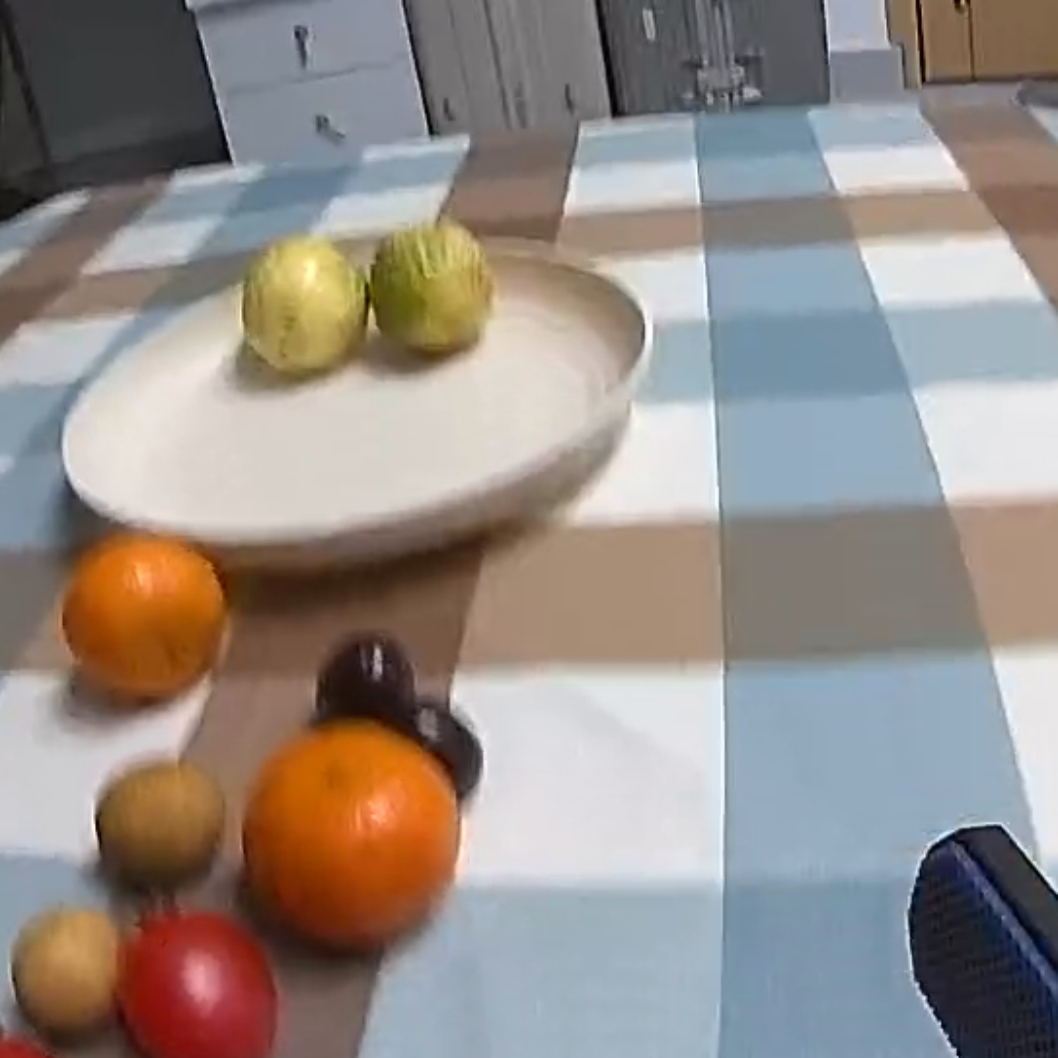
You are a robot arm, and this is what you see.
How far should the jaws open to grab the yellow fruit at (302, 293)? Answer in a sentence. It's about 4.5 cm across.
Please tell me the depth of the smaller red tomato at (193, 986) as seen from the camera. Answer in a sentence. That's 20.0 cm.
